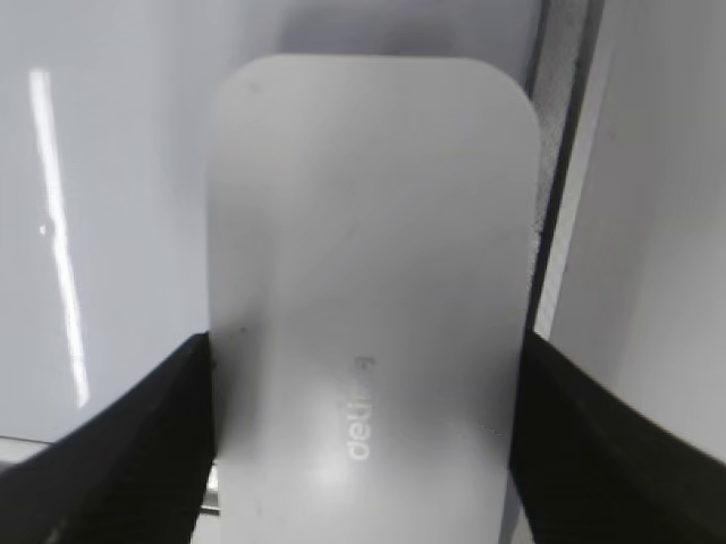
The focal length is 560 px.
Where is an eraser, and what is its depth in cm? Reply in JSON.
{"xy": [369, 226], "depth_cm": 10.5}
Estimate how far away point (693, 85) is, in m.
0.145
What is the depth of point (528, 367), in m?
0.103
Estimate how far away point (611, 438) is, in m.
0.079
